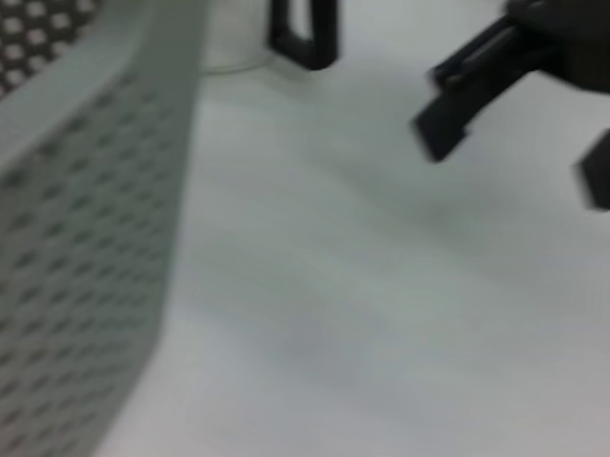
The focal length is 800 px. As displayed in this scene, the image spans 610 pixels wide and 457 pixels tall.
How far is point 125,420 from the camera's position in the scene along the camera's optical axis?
269 millimetres

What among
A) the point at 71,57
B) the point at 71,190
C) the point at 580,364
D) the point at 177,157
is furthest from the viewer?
the point at 580,364

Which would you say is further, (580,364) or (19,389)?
(580,364)

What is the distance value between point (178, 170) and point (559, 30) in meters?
0.140

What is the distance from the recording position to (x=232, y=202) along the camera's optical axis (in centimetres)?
36.2

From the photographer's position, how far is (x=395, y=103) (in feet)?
1.481

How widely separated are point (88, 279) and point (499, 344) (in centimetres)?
19.3

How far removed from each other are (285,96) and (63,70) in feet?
0.987

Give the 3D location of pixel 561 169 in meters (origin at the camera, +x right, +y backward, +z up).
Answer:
(0.136, -0.434, 0.032)

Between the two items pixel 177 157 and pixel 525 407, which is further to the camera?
pixel 525 407

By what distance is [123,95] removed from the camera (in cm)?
17.1

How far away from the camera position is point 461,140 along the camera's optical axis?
12.07 inches

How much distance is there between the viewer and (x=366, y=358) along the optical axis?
1.015ft

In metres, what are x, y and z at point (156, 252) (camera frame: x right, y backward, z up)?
(-0.044, -0.234, -0.007)

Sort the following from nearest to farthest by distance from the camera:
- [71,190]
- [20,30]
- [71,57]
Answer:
[71,57] → [71,190] → [20,30]

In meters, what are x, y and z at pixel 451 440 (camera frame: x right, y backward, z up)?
(0.052, -0.289, -0.076)

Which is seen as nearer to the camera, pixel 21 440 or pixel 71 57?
pixel 71 57

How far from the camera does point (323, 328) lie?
31.6 cm

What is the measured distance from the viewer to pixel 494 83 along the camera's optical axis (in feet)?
0.994

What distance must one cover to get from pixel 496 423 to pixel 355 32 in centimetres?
28.6

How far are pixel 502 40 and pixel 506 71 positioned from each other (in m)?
0.012

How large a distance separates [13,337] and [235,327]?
0.494 ft

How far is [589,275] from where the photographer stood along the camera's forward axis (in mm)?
372
